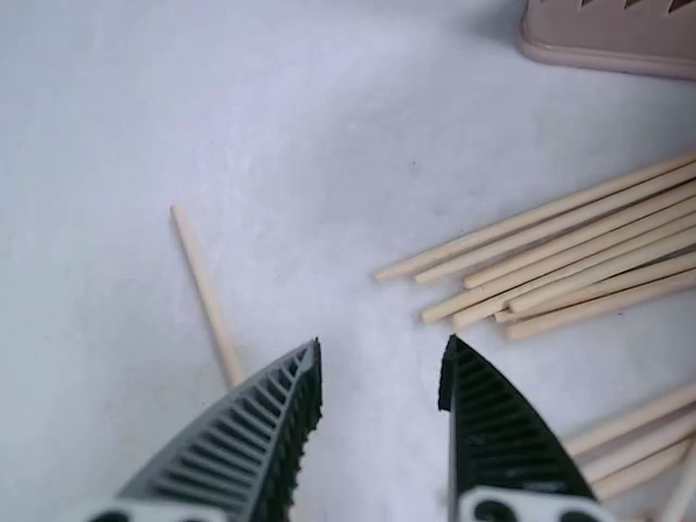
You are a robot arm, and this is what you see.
Operator: Quick sanity check: the loose chopsticks at (564, 262) more than 80mm out from the camera?
Robot: yes
Operator: What depth does the camera see the surface at (223, 494) at? Use millimetres. Tell me briefly.
Robot: 81mm.
Operator: please estimate depth for the surface at (14, 215)
Use millimetres. Answer in a sentence.
Robot: The camera is 262mm from the surface at (14, 215).
Operator: Okay, the surface at (359, 32) versus the surface at (378, 375): which one's closer to the camera? Answer in a sentence.
Robot: It looks like the surface at (378, 375) is nearer.
